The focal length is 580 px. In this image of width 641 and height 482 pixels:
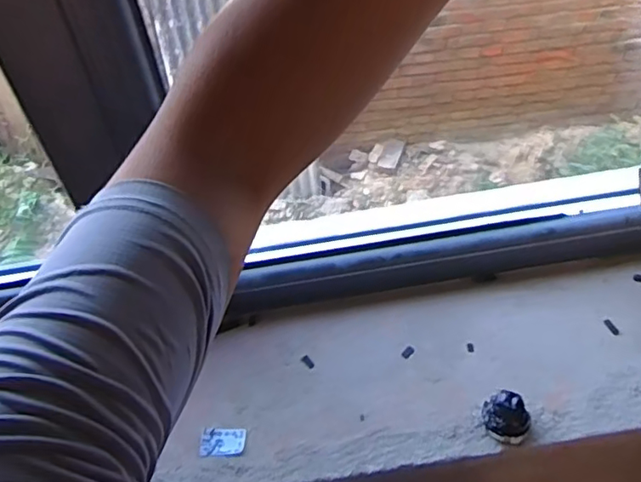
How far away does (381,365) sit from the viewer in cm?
70.1

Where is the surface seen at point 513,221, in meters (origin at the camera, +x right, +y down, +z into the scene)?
(0.251, -0.025, 0.752)

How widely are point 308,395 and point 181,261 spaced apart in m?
0.456

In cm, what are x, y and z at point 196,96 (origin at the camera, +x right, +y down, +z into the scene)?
(-6.3, -7.4, 29.5)

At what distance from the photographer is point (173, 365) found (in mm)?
258

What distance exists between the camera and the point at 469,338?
0.722 meters

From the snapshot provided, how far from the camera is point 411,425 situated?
0.648m

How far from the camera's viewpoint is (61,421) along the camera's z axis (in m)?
0.215

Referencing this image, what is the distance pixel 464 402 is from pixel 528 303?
0.595 ft

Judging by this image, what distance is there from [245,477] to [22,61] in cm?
45.9

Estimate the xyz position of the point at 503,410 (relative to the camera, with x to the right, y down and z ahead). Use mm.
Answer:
(198, 183, 622)

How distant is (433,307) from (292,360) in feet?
0.644

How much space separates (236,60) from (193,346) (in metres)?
0.143

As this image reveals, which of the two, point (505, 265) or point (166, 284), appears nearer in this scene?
point (166, 284)

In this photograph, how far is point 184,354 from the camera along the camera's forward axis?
0.264 meters

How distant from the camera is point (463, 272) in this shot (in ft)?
2.550

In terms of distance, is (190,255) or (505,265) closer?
(190,255)

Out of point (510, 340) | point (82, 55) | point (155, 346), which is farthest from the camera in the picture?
point (510, 340)

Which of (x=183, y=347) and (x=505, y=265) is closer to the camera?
(x=183, y=347)

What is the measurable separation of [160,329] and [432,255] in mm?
537

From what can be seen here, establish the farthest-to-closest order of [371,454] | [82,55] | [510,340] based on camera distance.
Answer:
[510,340] > [371,454] > [82,55]

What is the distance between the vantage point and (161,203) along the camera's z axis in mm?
278

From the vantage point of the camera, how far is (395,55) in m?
0.324
